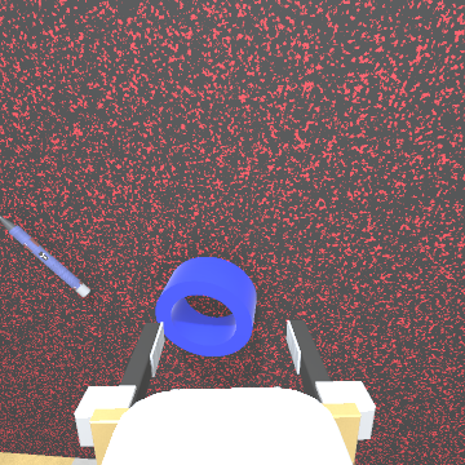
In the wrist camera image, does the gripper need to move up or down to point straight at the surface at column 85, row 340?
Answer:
down
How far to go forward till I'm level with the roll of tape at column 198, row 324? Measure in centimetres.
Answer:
19.9
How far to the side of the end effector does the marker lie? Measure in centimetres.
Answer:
left by 22.8
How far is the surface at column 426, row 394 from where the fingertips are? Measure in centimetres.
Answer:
39.2
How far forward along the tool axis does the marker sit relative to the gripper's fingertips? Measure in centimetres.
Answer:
22.9
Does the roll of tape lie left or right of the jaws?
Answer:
left
